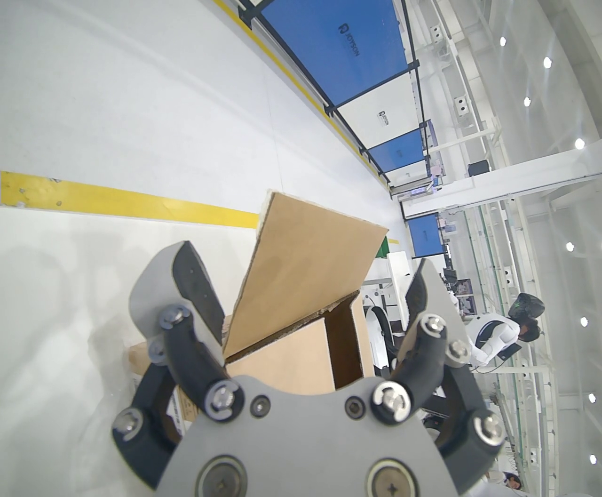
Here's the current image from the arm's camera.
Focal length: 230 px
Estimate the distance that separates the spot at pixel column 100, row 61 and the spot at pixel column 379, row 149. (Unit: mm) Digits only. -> 3970
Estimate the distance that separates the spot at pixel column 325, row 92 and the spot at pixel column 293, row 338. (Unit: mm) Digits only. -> 3064
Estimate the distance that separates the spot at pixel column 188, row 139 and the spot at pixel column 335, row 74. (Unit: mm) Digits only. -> 2016
